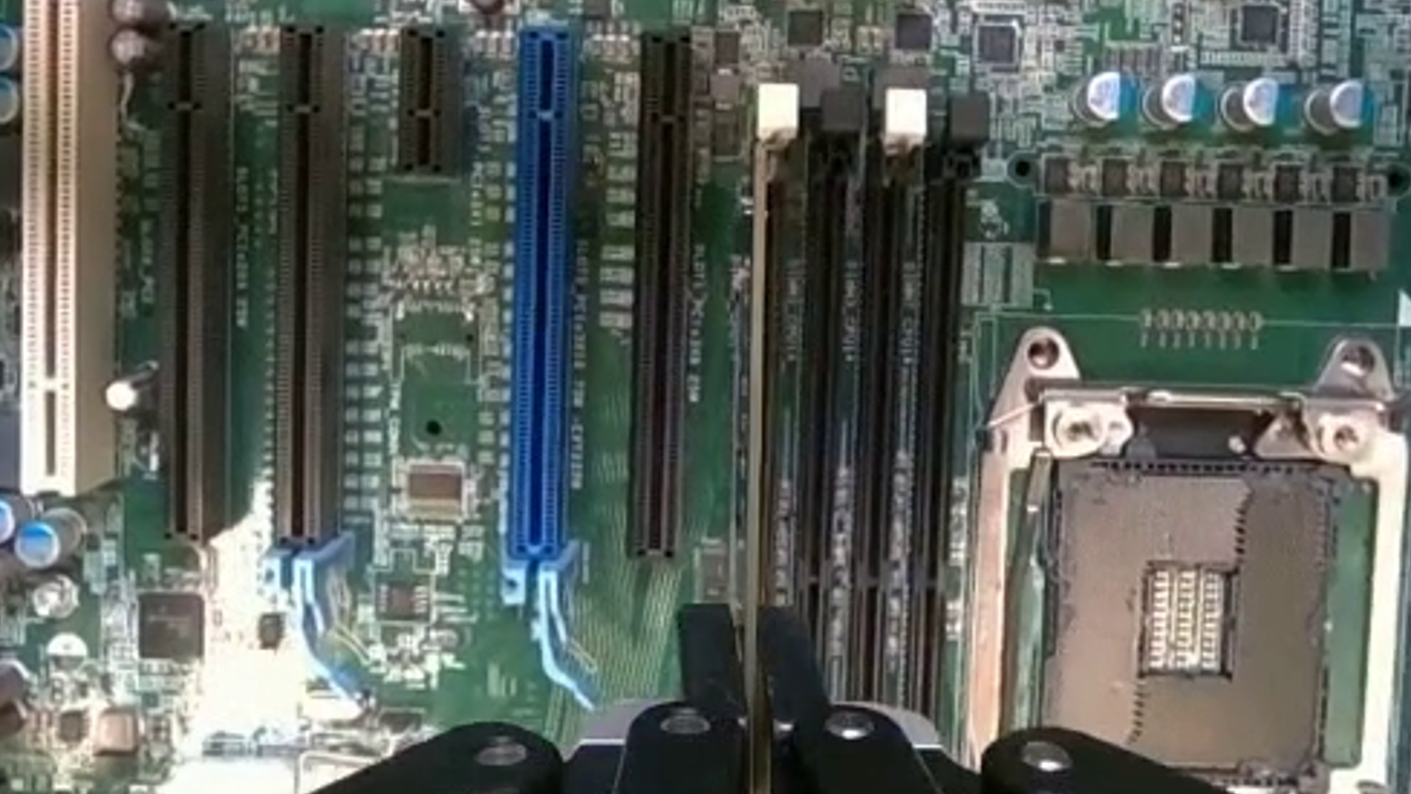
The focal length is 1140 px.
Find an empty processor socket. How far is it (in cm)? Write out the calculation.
Location: (1178, 584)
Edge pixels: (967, 561), (1402, 586)
Apparent size = √((1402 − 967)² + (586 − 561)²) = 436 px
Physical size ≈ 7.8 cm
Depth = focal length × physical size ÷ apparent size = 1140 × 7.8 ÷ 436 = 20.4 cm
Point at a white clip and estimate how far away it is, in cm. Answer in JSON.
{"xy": [780, 108], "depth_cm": 18.2}
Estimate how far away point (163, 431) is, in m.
0.193
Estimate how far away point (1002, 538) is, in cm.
20.1
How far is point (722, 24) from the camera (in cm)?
19.9
